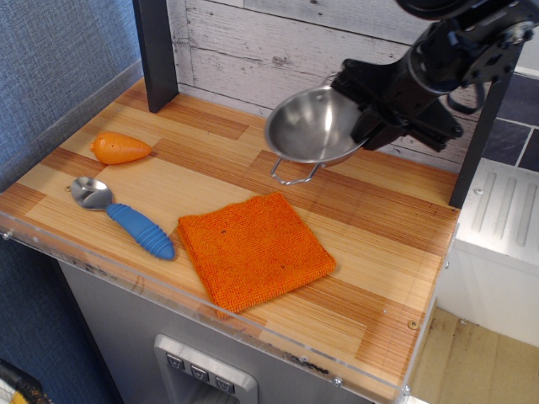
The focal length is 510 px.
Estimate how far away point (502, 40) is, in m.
0.27
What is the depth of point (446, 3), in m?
0.22
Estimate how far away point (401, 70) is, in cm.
36.4
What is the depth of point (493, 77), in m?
0.33
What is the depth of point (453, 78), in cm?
32.8
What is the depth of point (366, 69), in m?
0.38
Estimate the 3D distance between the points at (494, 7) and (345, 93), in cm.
16.0
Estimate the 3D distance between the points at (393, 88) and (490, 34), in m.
0.10
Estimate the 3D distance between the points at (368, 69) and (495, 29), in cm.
12.3
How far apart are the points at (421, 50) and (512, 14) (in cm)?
8.2
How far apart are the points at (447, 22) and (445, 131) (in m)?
0.14
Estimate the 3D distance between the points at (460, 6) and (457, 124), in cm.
18.3
